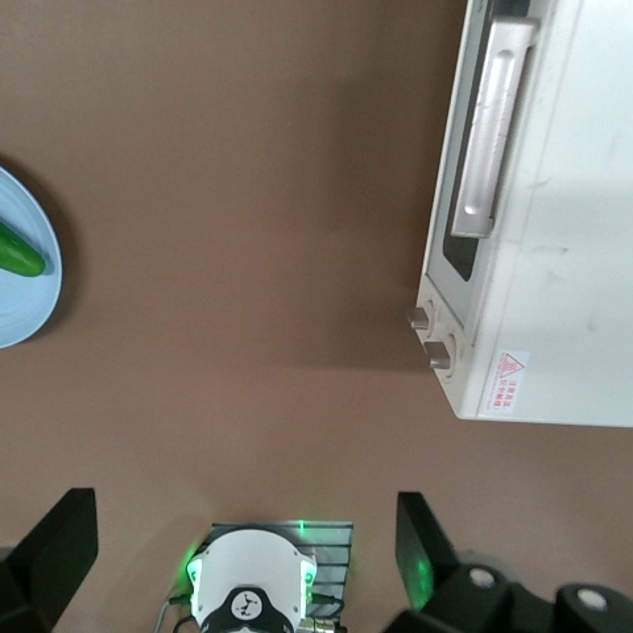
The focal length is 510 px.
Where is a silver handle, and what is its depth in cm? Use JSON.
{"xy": [509, 40], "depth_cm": 30.0}
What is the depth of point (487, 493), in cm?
70.1
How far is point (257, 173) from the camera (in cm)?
51.6
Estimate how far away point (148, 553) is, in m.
0.74
